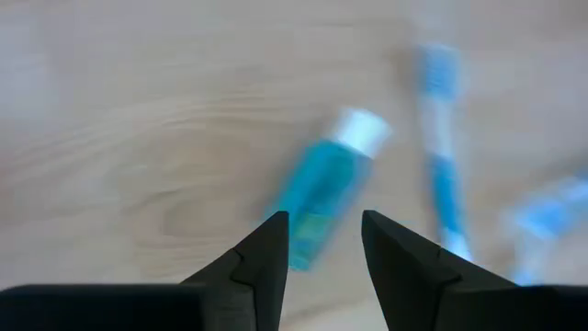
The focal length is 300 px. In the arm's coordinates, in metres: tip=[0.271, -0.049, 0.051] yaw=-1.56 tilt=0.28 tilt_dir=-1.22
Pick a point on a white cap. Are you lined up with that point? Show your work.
White cap: at (362, 131)
Spot straight below the gripper: (287, 176)
Offset right in the image ≈ 0.045 m
Offset up in the image ≈ 0.023 m
Image right, in the arm's axes = (cos(yaw), sin(yaw)) = (cos(-1.56), sin(-1.56)) = (0.011, -1.000)
Image up, in the arm's axes = (-sin(yaw), cos(yaw)) = (1.000, 0.011)
Move = offset right · image right + offset up · image up = 0.045 · (0.011, -1.000) + 0.023 · (1.000, 0.011) = (0.023, -0.045) m
Target = tip + move = (0.271, -0.049) + (0.023, -0.045) = (0.294, -0.094) m
Length of the move = √(0.023² + (-0.045)²) = 0.051 m
Lined up (within 0.02 m)? 0.051 ≥ 0.02, so no
